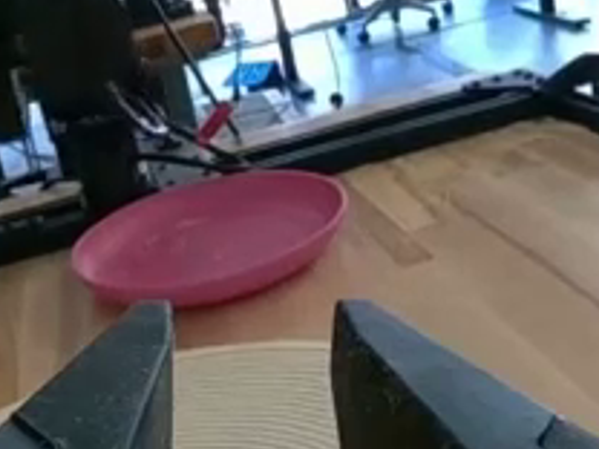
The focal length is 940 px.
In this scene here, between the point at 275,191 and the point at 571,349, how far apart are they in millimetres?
298

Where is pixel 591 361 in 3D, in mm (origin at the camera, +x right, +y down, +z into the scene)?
(134, 63, 456)

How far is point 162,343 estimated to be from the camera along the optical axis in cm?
9.0

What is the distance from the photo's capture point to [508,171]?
2.327ft

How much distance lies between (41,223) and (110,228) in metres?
0.08

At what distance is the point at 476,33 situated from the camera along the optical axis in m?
4.30

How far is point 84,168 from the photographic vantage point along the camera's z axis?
2.408 feet

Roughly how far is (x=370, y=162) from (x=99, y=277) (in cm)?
26.8

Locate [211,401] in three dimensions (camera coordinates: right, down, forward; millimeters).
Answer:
(-46, 91, 480)

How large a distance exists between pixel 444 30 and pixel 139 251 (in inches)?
154.28

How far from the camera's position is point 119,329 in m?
0.09

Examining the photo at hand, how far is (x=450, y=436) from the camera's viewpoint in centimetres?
7.6

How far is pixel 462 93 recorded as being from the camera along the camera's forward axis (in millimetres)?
847

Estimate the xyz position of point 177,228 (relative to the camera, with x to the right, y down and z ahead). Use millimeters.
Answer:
(-96, 3, 713)

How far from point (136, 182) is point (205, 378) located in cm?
28.8

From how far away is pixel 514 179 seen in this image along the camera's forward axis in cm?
69.0

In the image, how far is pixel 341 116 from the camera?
2.777ft
